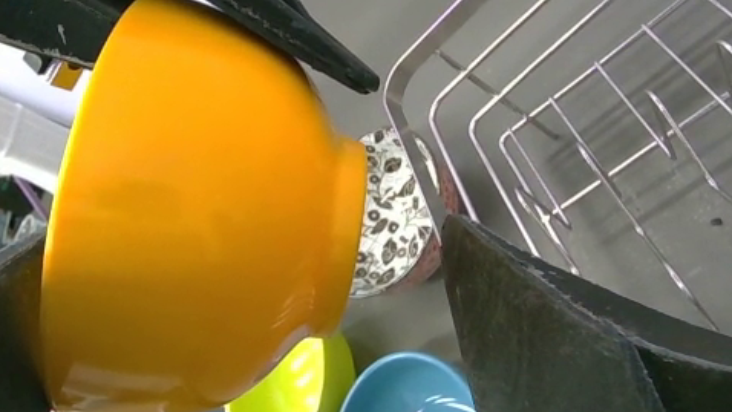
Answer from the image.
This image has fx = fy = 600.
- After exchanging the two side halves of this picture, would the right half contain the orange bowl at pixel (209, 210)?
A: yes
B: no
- A
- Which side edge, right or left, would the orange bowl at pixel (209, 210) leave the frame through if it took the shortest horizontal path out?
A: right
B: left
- B
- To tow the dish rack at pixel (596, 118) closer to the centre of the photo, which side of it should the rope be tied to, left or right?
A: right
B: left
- B
